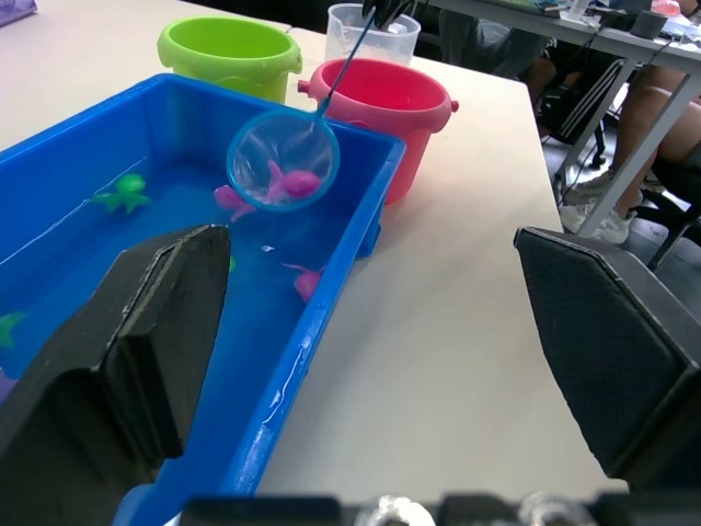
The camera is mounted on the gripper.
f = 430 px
How far from the camera would you say the spot at column 197, row 229 is? Round it.
Answer: ~8 cm
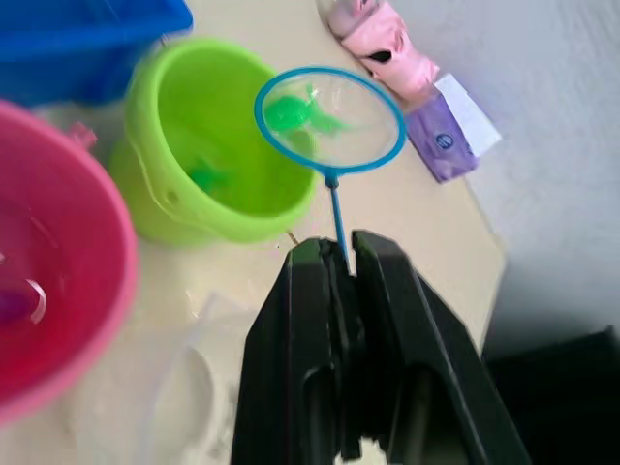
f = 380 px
How far from the camera would you say the spot at column 368, row 438 is? Round it.
Answer: ~7 cm
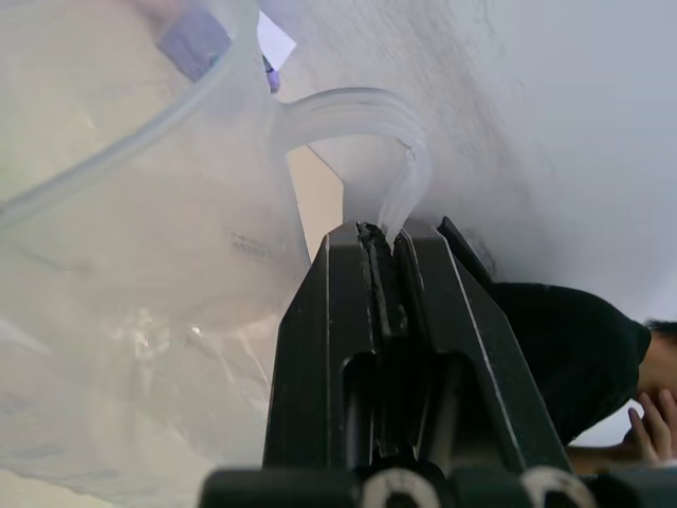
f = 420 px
How far from the camera would you say the spot at column 374, row 274 is? Round it.
Answer: ~7 cm
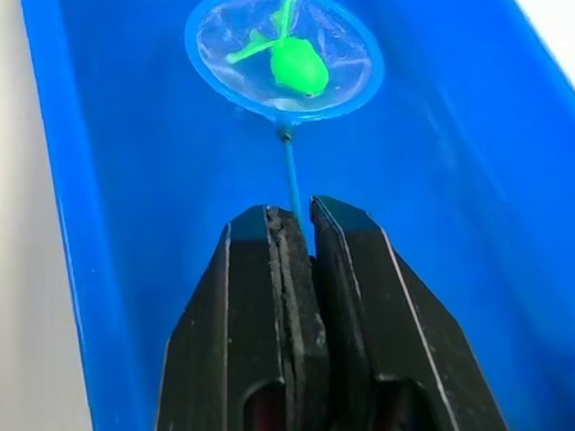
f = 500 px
How far from the camera would you say the spot at column 302, row 13 is? Round it.
Answer: ~20 cm
